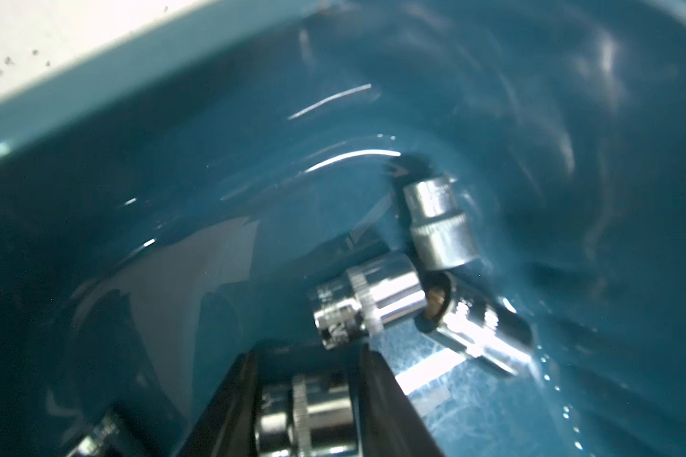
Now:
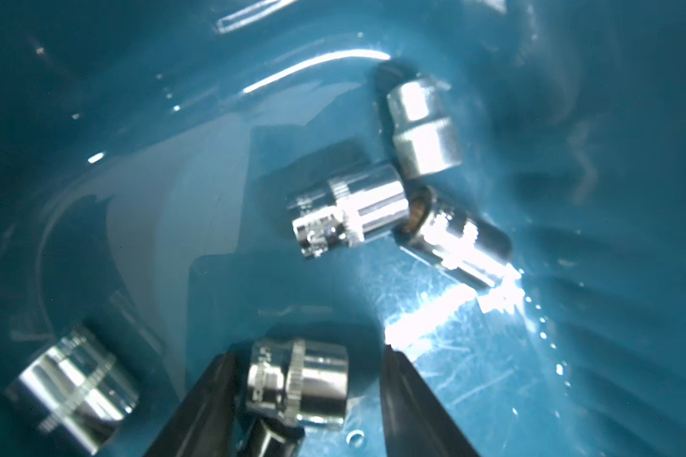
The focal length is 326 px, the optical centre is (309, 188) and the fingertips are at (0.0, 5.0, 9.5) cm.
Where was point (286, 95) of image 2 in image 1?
[308, 188]
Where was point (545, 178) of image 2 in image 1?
[561, 274]
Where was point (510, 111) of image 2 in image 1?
[523, 210]
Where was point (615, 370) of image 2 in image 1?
out of view
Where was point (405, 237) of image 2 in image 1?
[427, 323]
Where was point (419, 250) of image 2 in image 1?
[442, 337]
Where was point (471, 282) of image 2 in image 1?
[494, 371]
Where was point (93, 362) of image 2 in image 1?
[121, 454]
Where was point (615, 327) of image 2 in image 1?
[642, 425]
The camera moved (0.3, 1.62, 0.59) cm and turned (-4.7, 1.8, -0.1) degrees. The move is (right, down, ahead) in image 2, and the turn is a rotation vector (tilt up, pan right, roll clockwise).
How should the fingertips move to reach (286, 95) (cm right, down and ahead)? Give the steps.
In image 1: (308, 188)
Lens distortion: small, but non-square pixels can throw off triangulation
Depth by eye: about 9.1 cm
Right of the camera: about -0.6 cm
Down from the camera: about -2.4 cm
From the fingertips = (right, down, depth) - fingertips = (-0.6, -2.4, 9.1) - (0.0, 5.0, 9.5) = (-0.6, -7.4, -0.4) cm
Between the fingers? no
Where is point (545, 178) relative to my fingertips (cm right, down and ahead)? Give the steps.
In image 1: (561, 274)
Lens distortion: small, but non-square pixels can throw off triangulation
Depth by eye: about 8.3 cm
Right of the camera = (x - centre x) * depth / focal length = (545 - 309) * 8.3 / 326 = 6.0 cm
Down from the camera = (y - centre y) * depth / focal length = (178 - 188) * 8.3 / 326 = -0.3 cm
From the fingertips = (right, down, depth) - fingertips = (6.0, -0.3, 8.3) - (0.0, 5.0, 9.5) = (6.0, -5.3, -1.2) cm
Between the fingers? no
